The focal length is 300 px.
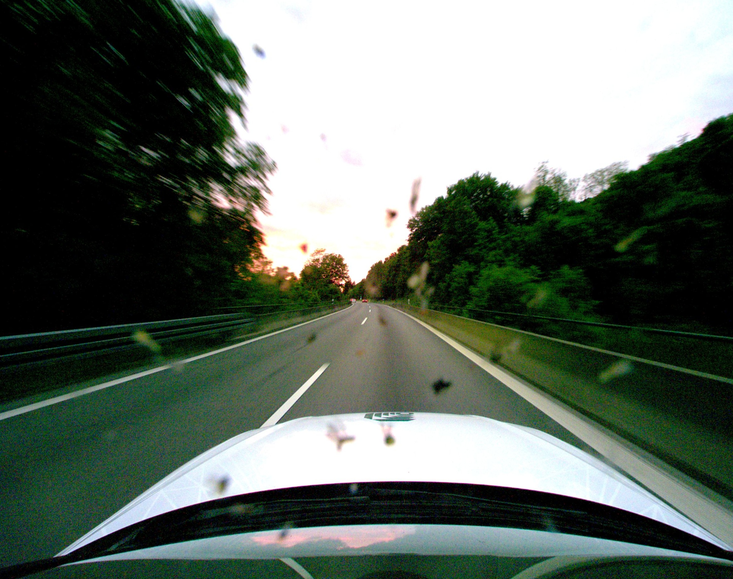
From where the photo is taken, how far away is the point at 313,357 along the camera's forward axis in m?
8.15

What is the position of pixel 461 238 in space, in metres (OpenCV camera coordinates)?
(15.17, -8.04, 47.61)

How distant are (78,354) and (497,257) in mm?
37072

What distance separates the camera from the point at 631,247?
3644 cm

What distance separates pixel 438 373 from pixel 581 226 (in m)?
43.7

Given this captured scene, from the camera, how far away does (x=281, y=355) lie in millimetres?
8505

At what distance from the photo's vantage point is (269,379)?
595 centimetres

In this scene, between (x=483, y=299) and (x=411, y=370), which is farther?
(x=483, y=299)

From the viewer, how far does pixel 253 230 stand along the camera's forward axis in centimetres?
1705

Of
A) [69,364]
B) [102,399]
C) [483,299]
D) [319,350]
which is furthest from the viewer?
[483,299]

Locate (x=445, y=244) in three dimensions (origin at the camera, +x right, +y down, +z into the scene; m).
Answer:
(13.04, -7.17, 49.34)

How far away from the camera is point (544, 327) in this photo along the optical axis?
1857cm

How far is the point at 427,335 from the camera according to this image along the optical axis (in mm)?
12235

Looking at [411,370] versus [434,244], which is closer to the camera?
[411,370]

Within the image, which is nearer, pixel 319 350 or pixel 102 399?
pixel 102 399

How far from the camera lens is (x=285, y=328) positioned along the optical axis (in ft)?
52.8

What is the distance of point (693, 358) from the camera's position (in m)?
23.1

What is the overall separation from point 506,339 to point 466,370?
57.3 inches

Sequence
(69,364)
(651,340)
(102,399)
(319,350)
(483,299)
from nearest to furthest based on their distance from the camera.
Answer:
(102,399), (69,364), (319,350), (483,299), (651,340)

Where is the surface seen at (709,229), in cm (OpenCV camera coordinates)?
(3924, -682, 3240)

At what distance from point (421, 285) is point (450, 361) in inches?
2379

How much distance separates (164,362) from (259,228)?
514 inches

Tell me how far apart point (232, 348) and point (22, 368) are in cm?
500
